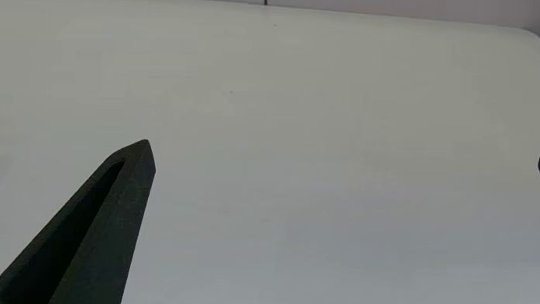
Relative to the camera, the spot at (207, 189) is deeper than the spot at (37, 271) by 0.321 meters.
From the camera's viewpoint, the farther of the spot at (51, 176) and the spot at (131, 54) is the spot at (131, 54).
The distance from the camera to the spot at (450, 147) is 0.480 meters.
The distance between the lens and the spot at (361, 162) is 0.451 meters.
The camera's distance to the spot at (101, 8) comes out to 0.664 meters.
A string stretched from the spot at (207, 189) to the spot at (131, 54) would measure 0.243 meters.
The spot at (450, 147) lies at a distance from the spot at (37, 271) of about 0.449 meters.
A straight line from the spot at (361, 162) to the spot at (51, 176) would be 0.264 meters long.
